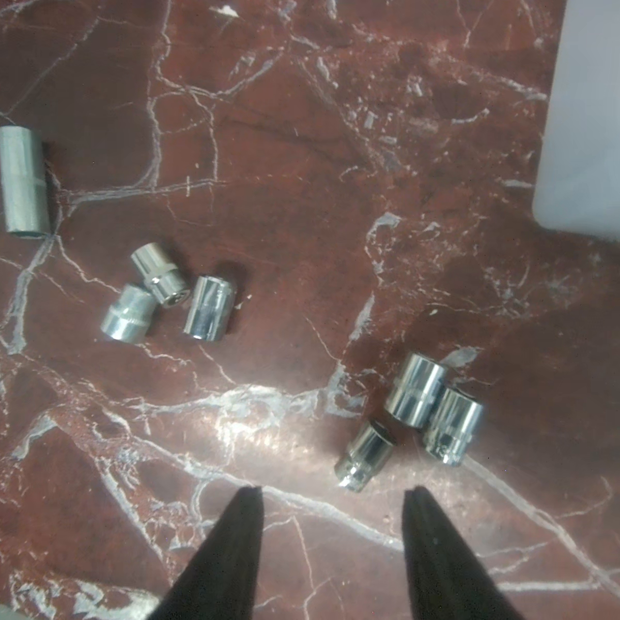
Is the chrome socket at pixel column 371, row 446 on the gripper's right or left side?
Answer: right
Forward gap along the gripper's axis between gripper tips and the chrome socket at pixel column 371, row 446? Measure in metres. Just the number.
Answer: 0.040
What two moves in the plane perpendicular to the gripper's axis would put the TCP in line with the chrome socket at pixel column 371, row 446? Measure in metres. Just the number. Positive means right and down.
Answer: 0.016, 0.022
